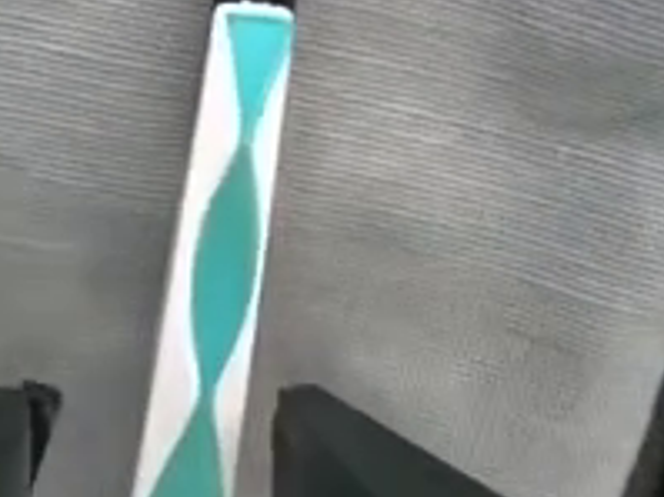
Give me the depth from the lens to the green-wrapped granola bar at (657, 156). no green-wrapped granola bar in this image
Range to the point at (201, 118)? 0.097 m
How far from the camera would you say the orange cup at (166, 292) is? can't see any orange cup
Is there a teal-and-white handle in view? yes
